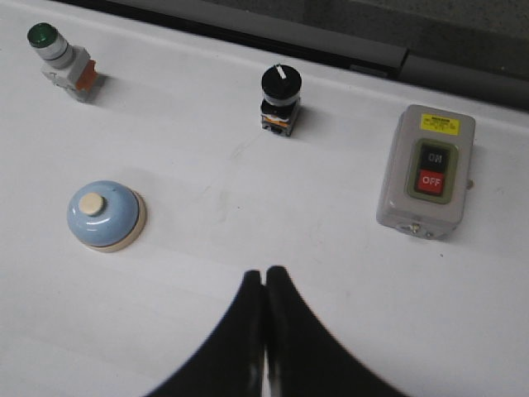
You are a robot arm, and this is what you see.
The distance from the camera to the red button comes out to 32.0 cm.
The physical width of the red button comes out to 2.0 cm.
